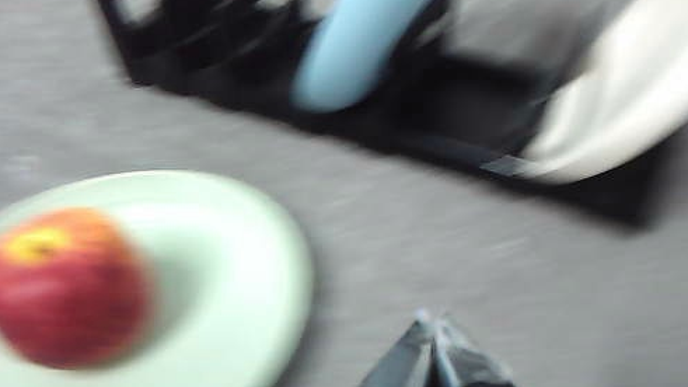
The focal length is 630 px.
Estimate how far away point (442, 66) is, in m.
0.477
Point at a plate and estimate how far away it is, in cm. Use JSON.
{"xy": [220, 297], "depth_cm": 34.3}
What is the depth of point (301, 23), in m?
0.501
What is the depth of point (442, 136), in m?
0.433
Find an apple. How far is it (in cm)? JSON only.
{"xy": [62, 286], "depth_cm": 26.8}
